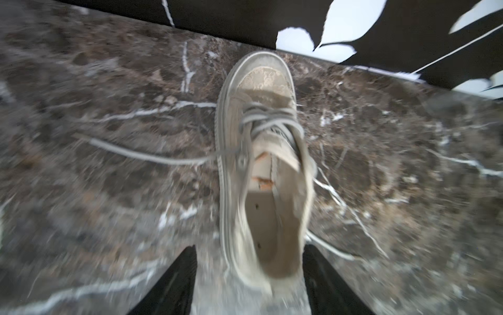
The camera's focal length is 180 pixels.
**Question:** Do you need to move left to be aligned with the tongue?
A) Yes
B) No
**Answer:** B)

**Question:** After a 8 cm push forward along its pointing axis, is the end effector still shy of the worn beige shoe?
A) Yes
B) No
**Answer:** A)

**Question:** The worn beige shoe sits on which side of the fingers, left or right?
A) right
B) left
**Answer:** A)

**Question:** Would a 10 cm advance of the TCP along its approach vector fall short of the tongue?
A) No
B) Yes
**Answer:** A)

